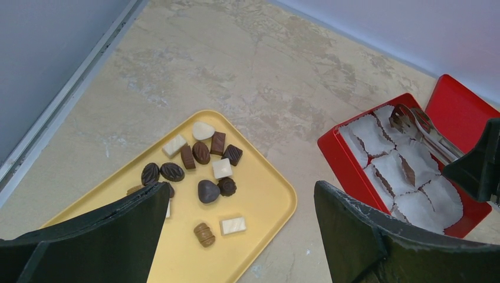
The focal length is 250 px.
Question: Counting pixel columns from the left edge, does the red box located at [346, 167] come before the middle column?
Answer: No.

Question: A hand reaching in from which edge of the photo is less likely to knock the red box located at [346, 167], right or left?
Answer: Left.

